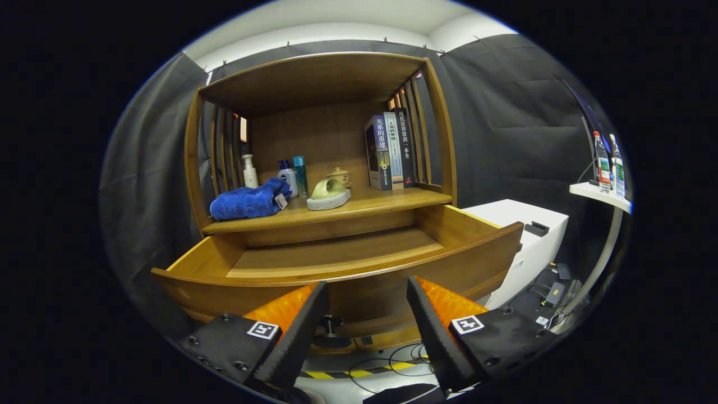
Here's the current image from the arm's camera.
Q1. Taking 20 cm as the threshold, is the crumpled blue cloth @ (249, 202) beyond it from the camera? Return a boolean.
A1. true

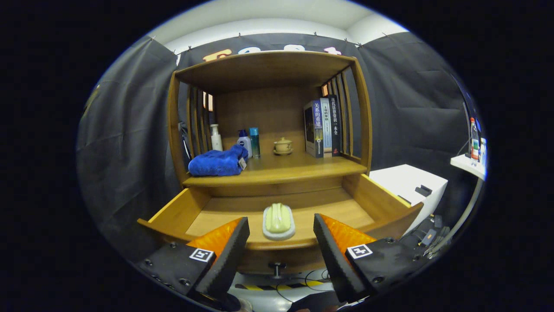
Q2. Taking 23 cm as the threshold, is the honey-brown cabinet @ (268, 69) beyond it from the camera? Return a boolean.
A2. true

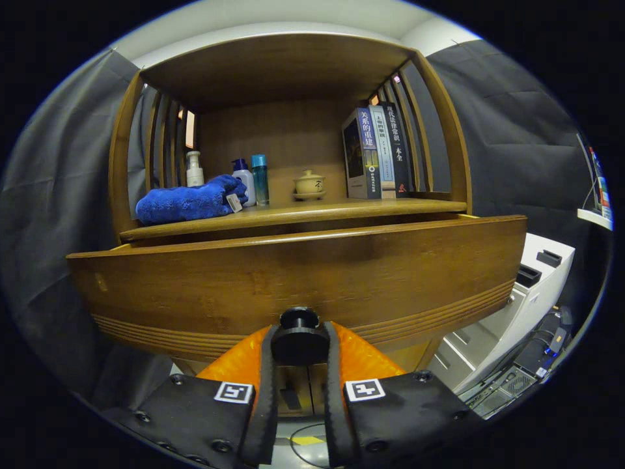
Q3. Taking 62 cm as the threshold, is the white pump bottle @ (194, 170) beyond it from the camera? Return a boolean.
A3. false

